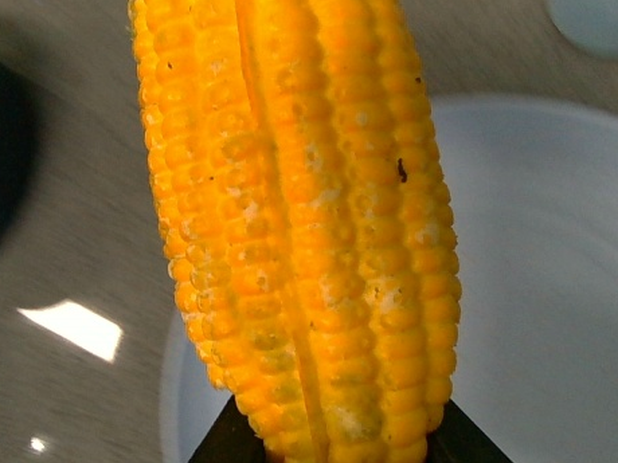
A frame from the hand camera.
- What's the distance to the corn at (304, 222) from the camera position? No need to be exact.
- 7 cm
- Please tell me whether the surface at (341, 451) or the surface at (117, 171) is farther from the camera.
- The surface at (117, 171)
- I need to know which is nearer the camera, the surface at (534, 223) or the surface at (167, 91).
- The surface at (167, 91)
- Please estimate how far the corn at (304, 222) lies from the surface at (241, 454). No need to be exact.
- 3 cm
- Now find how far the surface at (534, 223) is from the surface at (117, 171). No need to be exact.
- 22 cm
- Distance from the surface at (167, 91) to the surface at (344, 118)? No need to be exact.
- 3 cm
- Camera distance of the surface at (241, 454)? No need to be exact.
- 7 cm
